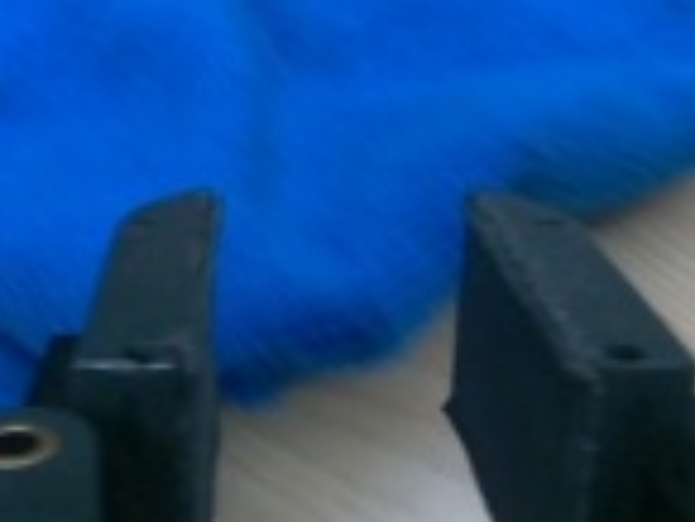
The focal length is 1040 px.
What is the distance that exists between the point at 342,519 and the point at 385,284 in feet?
0.123

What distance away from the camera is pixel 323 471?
0.171 metres

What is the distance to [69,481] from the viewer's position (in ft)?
0.207

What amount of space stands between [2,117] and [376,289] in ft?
0.225

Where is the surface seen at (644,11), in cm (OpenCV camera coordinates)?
(5.9, -5.0, 21.3)

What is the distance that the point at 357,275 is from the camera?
0.541 ft

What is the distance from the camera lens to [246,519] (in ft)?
0.545

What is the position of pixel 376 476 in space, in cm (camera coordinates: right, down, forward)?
(0.4, 3.5, 17.1)

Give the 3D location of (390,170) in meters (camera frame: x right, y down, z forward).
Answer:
(0.007, -0.015, 0.175)

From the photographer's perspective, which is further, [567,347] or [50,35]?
[50,35]

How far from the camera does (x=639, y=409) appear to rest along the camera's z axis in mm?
76

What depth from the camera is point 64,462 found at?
0.065 metres

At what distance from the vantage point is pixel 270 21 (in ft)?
0.682

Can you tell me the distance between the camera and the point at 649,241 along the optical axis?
0.649ft

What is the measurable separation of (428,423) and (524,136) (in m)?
0.051

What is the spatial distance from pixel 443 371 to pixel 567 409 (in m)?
0.105

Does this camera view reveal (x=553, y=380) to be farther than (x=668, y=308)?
No

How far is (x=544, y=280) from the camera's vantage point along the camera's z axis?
86 mm
